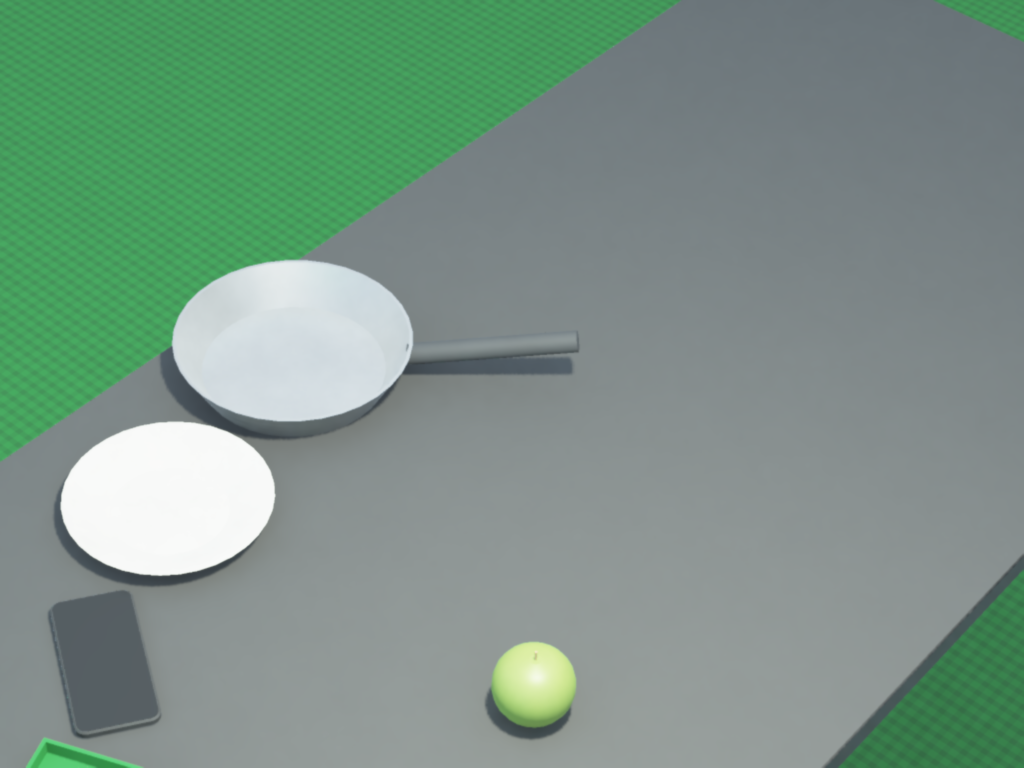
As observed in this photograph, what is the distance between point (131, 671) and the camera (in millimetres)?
2010

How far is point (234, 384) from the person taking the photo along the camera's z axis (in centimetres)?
228.9

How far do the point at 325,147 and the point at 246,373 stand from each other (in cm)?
174.0

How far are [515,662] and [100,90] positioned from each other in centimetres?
237.9

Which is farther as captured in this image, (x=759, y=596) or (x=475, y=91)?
(x=475, y=91)

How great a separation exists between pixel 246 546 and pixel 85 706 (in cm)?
23.5

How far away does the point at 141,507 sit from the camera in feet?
7.09

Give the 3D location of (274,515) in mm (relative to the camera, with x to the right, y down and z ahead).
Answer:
(-226, 125, 2166)

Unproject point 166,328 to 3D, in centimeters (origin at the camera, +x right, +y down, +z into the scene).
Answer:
(-55.2, -8.9, 363.3)

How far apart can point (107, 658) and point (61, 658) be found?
0.133 ft

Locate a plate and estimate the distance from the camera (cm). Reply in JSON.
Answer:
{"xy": [167, 498], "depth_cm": 217.1}

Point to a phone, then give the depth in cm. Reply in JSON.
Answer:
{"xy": [105, 664], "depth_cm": 201.5}

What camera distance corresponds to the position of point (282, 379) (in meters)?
2.30

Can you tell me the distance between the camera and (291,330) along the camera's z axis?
2.35 m

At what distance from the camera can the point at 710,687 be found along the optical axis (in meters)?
2.03

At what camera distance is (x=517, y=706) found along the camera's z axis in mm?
1954

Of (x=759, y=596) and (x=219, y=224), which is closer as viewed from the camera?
(x=759, y=596)

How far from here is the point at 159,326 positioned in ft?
11.93

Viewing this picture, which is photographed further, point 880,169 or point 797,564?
point 880,169
